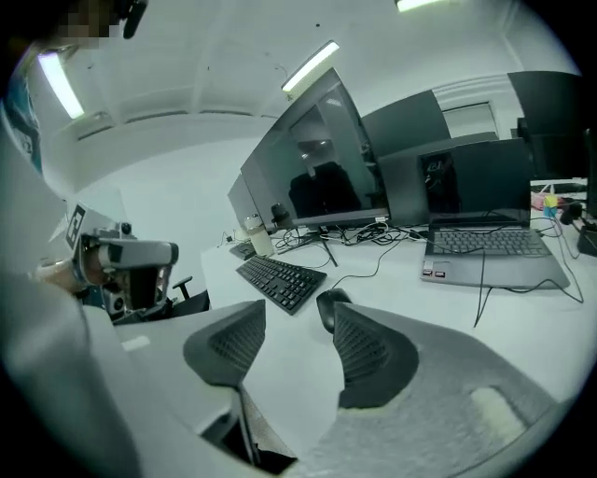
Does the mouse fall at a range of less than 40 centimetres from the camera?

Yes.

